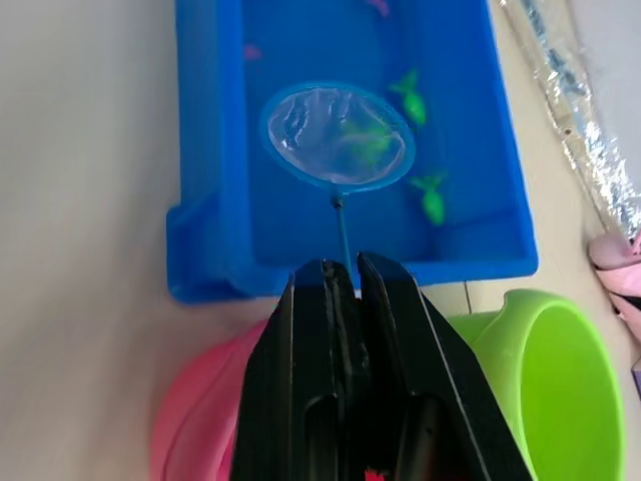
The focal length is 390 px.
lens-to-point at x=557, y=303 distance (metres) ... 0.184
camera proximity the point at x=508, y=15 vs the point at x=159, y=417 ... point at x=159, y=417
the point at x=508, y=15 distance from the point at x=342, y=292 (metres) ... 0.488
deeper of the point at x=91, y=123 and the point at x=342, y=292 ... point at x=91, y=123
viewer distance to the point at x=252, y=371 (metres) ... 0.061
